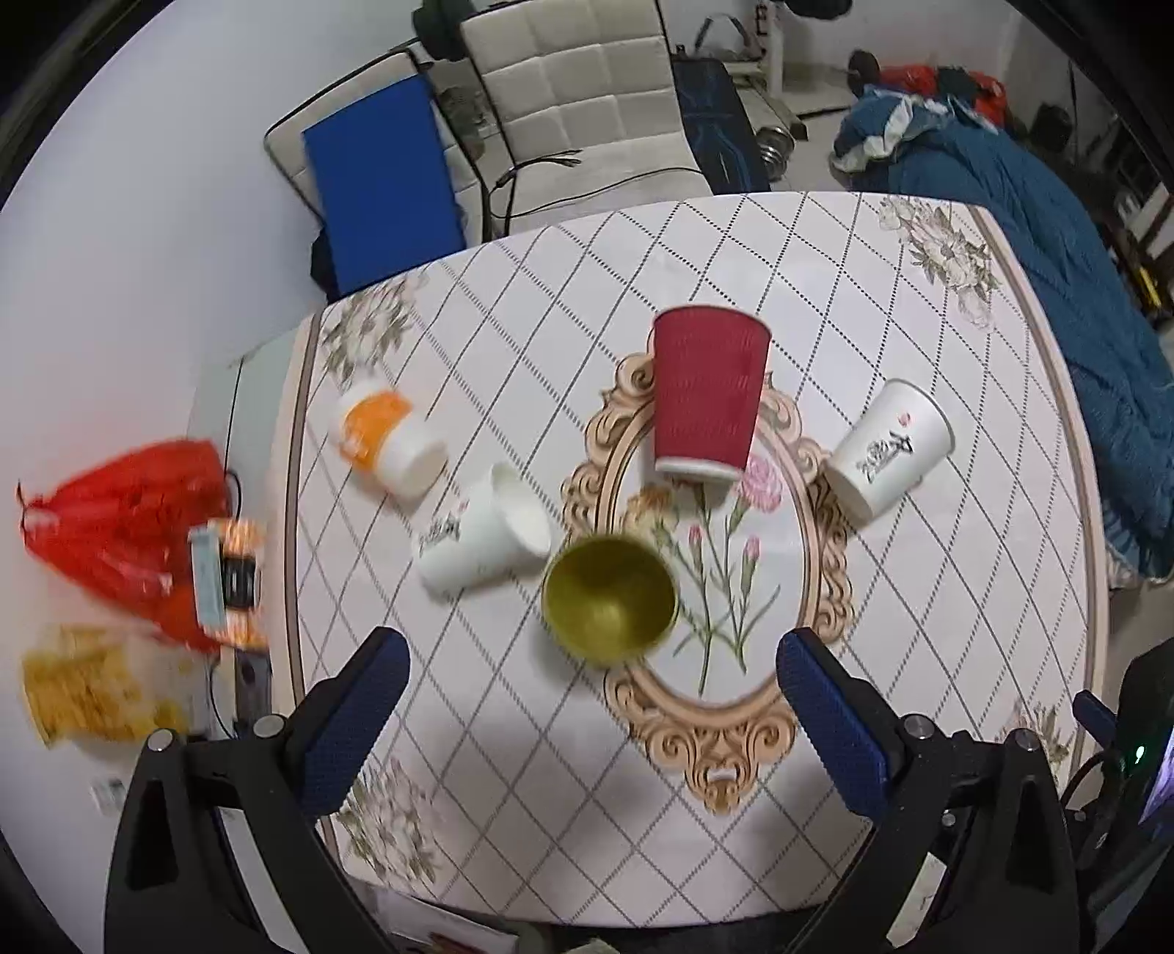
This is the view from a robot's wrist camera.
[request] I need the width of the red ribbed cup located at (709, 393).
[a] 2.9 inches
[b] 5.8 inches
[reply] [a]
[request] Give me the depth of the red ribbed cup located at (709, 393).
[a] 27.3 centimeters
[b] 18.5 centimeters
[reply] [a]
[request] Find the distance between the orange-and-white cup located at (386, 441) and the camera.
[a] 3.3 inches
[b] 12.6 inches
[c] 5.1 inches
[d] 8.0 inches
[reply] [b]
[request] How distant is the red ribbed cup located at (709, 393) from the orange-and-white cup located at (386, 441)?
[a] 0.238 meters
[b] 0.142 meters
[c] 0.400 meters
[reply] [a]
